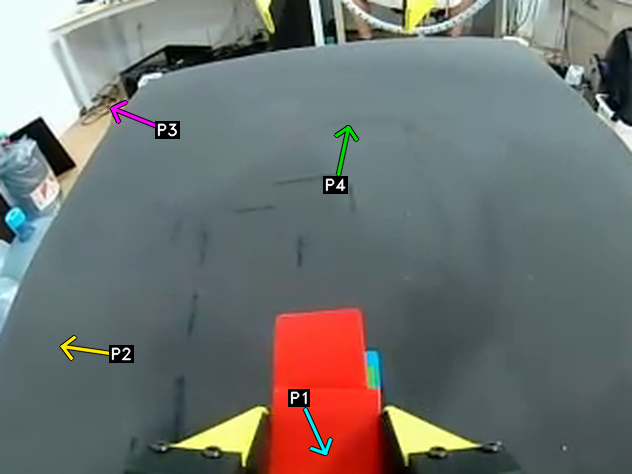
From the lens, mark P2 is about 28.5 centimeters away.
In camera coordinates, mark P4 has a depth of 44.0 centimeters.
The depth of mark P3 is 246.0 centimeters.
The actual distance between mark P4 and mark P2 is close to 36.4 centimeters.
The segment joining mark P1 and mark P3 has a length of 291.8 centimeters.
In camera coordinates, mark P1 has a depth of 9.8 centimeters.
